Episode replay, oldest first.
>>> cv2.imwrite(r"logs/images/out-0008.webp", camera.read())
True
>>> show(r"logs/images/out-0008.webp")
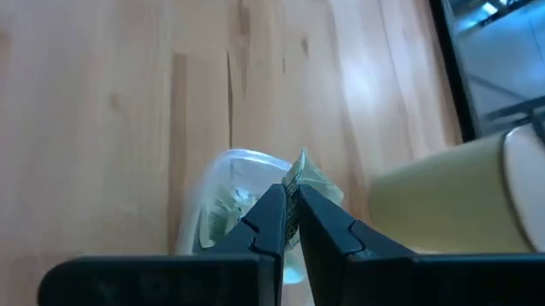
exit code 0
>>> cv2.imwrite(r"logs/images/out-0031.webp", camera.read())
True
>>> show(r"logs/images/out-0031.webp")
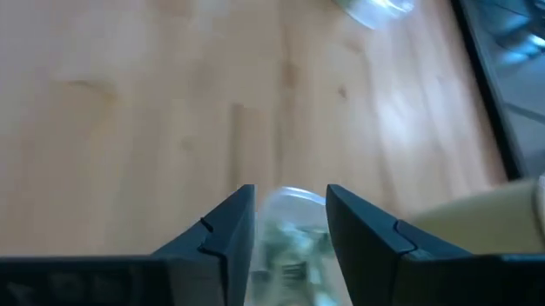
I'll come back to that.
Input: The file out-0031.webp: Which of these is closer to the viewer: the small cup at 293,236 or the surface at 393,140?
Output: the small cup at 293,236
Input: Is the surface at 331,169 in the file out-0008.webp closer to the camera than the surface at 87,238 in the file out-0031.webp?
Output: no
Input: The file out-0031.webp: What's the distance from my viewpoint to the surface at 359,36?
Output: about 36.5 centimeters
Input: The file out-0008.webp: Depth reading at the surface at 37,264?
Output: about 14.0 centimeters
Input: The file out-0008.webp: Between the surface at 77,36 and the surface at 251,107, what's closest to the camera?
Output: the surface at 77,36
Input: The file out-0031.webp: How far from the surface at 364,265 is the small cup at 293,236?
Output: about 13.3 centimeters
